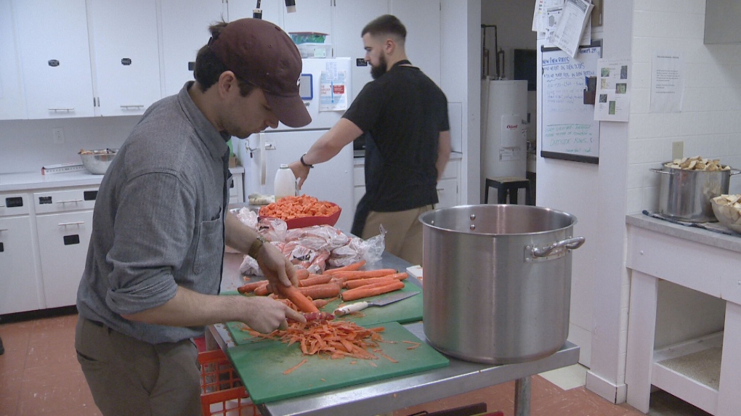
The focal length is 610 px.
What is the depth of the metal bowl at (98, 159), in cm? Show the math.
Edges: (78, 154), (117, 151)
Real size ≈ 27.2 cm
Apparent size = √((117 − 78)² + (154 − 151)²) = 39 px
Depth = focal length × real size ÷ apparent size = 610 × 27.2 ÷ 39 = 425.4 cm
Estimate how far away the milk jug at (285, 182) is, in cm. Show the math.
Edges: (282, 164), (285, 197)
Real size ≈ 16.3 cm
Apparent size = √((285 − 282)² + (197 − 164)²) = 33 px
Depth = focal length × real size ÷ apparent size = 610 × 16.3 ÷ 33 = 301.3 cm
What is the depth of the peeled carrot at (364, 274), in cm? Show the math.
Edges: (333, 275), (396, 272)
Real size ≈ 19.7 cm
Apparent size = √((396 − 333)² + (275 − 272)²) = 63 px
Depth = focal length × real size ÷ apparent size = 610 × 19.7 ÷ 63 = 190.7 cm
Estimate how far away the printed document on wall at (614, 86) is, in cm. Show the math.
Edges: (613, 59), (611, 121)
Real size ≈ 28.0 cm
Apparent size = √((613 − 611)² + (121 − 59)²) = 62 px
Depth = focal length × real size ÷ apparent size = 610 × 28.0 ÷ 62 = 275.5 cm
